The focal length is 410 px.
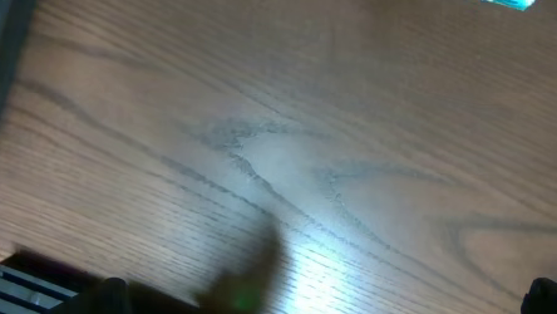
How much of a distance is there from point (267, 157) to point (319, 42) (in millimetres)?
102

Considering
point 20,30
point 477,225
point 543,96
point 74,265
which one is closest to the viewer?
point 543,96

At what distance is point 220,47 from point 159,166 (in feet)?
0.373

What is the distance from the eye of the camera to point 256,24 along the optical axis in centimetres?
32.1

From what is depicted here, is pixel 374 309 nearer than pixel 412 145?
No

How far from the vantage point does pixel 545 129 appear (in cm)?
29.8

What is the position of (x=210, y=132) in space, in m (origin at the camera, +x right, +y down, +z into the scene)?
(-0.055, -0.020, 0.346)

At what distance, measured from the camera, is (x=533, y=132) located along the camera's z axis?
0.300 metres

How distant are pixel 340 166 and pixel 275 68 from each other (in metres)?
0.095

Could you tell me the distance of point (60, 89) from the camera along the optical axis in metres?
0.360

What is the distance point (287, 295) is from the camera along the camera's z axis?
366 millimetres

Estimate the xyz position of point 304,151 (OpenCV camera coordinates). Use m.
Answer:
(0.022, -0.005, 0.335)

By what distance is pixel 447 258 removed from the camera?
1.093ft

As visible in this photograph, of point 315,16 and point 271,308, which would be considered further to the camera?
point 271,308

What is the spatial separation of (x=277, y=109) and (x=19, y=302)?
29.2 cm

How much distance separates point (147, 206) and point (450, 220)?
26.1 cm

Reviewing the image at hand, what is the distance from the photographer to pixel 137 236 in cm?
37.8

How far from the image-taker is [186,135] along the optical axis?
0.350 meters

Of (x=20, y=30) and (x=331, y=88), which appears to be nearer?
(x=331, y=88)

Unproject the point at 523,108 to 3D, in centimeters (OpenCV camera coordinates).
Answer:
(19.1, -3.8, 29.8)

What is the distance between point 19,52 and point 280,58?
0.217 m

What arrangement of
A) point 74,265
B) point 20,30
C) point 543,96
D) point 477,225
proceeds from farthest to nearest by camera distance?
1. point 74,265
2. point 20,30
3. point 477,225
4. point 543,96

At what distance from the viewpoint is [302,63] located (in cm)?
32.1
